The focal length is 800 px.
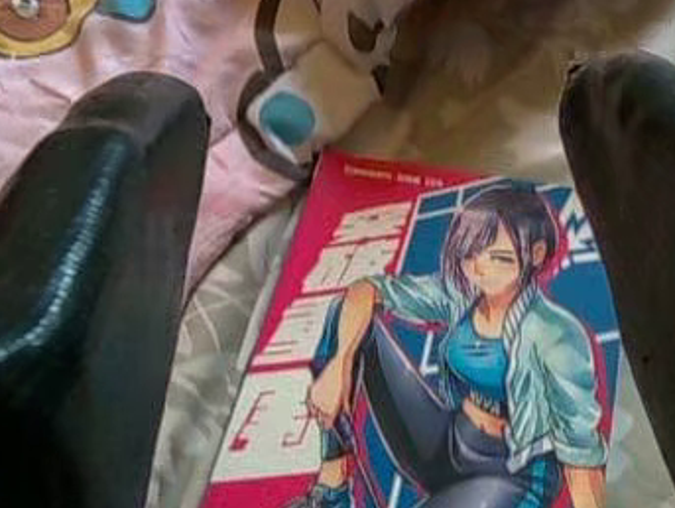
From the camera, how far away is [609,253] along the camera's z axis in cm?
9.1

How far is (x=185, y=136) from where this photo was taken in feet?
0.302

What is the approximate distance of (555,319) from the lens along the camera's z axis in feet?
1.032

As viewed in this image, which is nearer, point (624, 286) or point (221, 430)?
point (624, 286)

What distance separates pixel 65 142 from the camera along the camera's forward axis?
2.81 inches

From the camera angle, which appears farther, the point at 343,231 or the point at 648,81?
the point at 343,231

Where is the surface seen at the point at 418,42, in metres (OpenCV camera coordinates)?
(0.041, -0.108, 0.394)

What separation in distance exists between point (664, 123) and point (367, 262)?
10.61 inches

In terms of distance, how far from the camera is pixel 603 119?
0.087 metres

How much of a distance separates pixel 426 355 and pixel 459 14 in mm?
185

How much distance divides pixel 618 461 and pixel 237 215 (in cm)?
18.2

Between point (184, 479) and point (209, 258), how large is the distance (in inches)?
3.45

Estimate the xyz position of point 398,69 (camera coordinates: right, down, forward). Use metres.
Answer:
(0.030, -0.092, 0.389)

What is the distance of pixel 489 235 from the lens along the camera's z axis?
13.24 inches

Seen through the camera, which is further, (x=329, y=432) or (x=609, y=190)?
(x=329, y=432)

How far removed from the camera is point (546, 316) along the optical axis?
1.037ft

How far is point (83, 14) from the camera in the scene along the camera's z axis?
1.279ft

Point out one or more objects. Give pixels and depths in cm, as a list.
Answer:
- book (426,398): 30.9 cm
